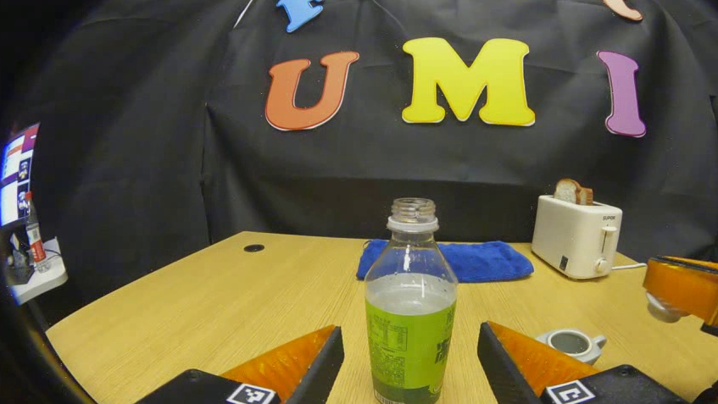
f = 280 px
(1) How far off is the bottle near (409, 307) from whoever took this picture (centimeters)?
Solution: 13.1 centimeters.
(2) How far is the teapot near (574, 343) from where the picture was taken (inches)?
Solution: 5.9 inches.
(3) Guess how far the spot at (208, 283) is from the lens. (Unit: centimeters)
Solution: 41.5 centimeters.
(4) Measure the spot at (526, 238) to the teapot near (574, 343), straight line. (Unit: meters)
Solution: 0.496 meters.
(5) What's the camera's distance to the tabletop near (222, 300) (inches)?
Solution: 14.2 inches.
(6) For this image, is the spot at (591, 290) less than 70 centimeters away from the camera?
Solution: Yes.
